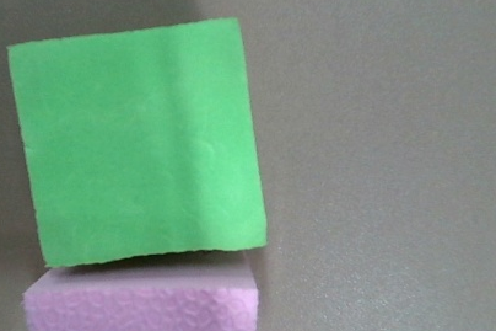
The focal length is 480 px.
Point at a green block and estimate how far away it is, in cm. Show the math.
Pixel: (138, 133)
Opposite edges: (26, 159), (251, 131)
Span in the image = √((251 - 26)² + (159 - 131)²) = 227 px
Actual span ≈ 5.8 cm
Depth = focal length · actual span / span in the image = 480 · 5.8 / 227 = 12.3 cm
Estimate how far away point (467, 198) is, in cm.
17.7
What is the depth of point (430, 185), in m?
0.178
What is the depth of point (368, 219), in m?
0.180
